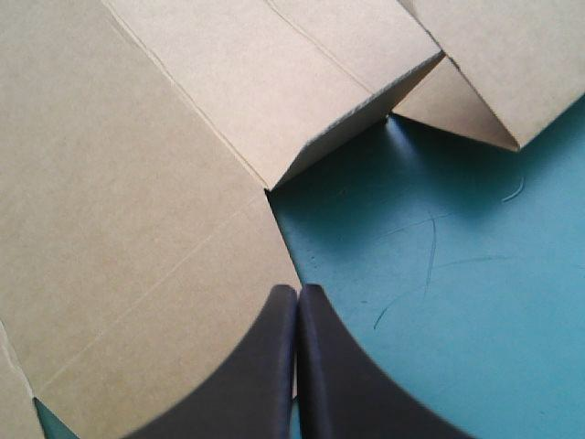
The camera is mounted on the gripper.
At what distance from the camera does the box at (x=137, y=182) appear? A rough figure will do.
30 cm
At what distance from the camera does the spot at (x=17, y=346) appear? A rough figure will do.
28 cm
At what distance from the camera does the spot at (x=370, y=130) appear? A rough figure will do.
30 cm
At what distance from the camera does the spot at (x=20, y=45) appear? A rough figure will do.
37 cm
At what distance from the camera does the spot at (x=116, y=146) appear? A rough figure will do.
31 cm
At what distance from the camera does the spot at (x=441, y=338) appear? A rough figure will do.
24 cm
